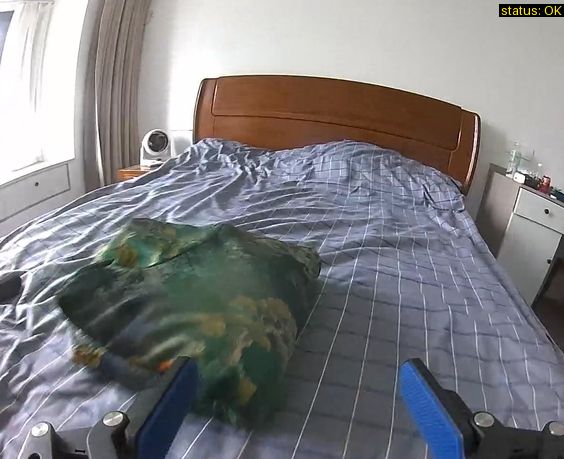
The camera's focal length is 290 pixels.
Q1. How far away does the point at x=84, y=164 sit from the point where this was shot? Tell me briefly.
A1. Roughly 1.84 m from the viewpoint.

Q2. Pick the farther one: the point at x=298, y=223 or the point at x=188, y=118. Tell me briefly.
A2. The point at x=188, y=118, by depth.

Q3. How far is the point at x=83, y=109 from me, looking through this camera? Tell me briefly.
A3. That's 1.66 m.

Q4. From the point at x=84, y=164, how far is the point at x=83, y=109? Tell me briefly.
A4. Close to 0.44 m.

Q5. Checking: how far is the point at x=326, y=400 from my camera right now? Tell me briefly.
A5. It's about 0.27 m away.

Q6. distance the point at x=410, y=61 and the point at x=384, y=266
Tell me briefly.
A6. 1.52 m or so.

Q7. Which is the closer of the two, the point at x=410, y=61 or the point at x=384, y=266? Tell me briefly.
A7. The point at x=384, y=266, I think.

